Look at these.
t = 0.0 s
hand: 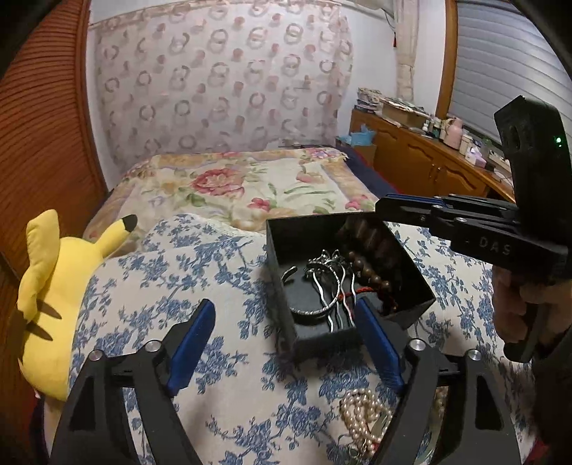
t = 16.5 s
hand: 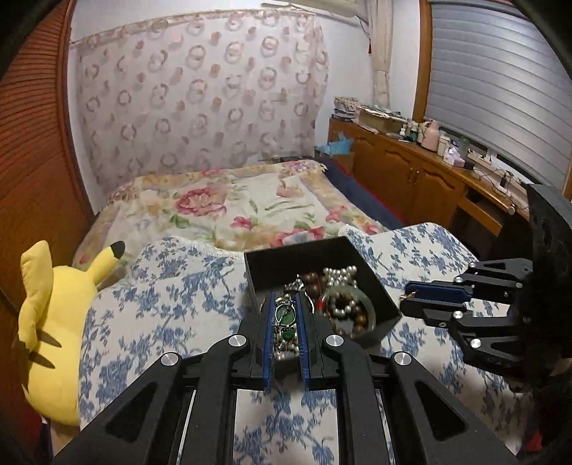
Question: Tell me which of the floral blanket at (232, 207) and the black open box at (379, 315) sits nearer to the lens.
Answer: The black open box.

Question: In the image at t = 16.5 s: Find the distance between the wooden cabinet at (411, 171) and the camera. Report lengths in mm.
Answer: 1338 mm.

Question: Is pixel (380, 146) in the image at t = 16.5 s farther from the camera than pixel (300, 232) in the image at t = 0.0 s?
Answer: Yep.

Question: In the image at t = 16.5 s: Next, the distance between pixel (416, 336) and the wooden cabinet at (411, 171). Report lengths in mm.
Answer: 1449 mm.

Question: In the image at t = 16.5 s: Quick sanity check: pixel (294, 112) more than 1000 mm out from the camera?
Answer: Yep.

